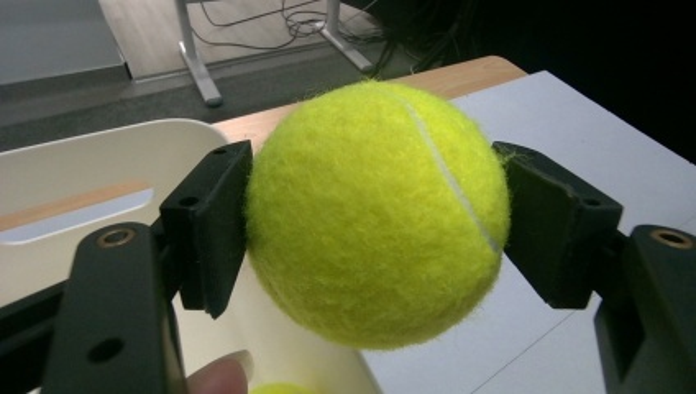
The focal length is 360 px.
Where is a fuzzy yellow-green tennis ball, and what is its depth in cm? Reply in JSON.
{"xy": [378, 207], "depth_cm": 7.6}
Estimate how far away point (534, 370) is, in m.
0.282
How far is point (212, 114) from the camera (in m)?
1.493
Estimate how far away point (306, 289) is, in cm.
8.4
